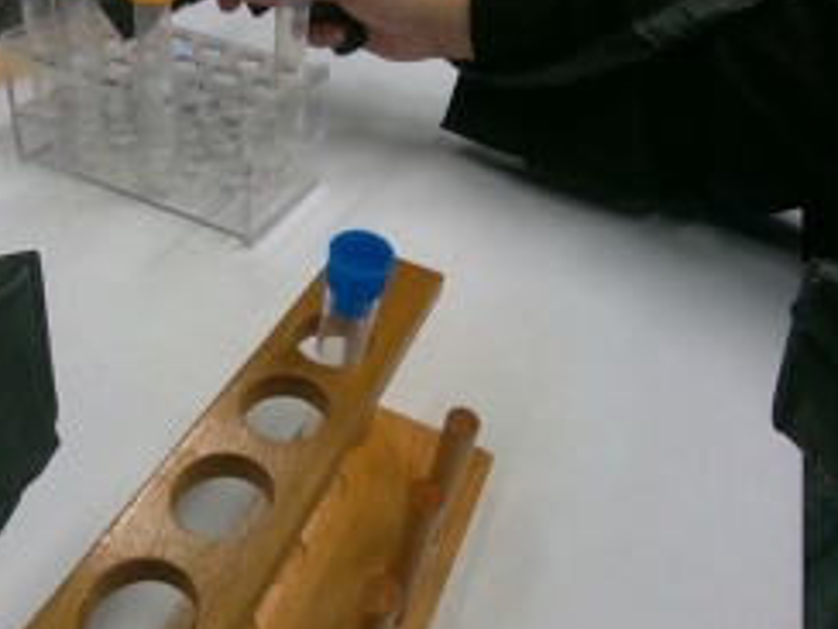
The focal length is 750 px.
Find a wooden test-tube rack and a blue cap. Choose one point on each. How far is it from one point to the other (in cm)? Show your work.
Wooden test-tube rack: pixel (314, 589), depth ≈ 22.2 cm
Blue cap: pixel (362, 252), depth ≈ 18.3 cm
Offset across the image ≈ 10.2 cm
Depth offset = 22.2 - 18.3 = 3.9 cm
Total distance = sqrt(offset across the image^2 + depth offset^2) = sqrt(10.2^2 + 3.9^2) = 10.9 cm
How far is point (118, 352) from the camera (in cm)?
31.4
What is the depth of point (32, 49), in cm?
38.2
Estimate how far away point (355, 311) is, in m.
0.183
